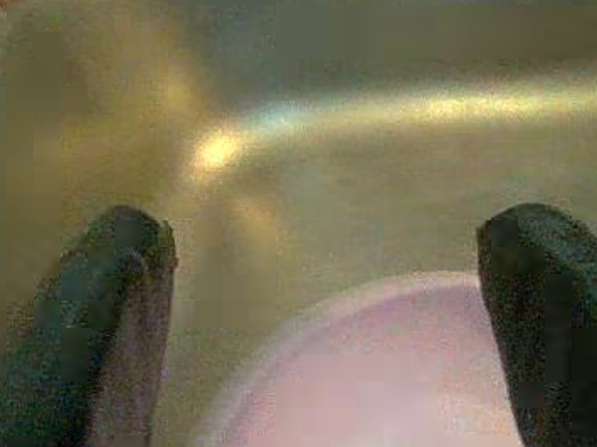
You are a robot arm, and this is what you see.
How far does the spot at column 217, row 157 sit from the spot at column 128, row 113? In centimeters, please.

5.3

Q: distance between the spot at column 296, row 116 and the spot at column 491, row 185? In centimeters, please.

9.9

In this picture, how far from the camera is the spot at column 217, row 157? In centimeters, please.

33.8

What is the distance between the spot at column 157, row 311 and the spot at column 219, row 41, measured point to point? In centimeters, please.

23.5

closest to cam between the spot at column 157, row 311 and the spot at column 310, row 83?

spot at column 157, row 311

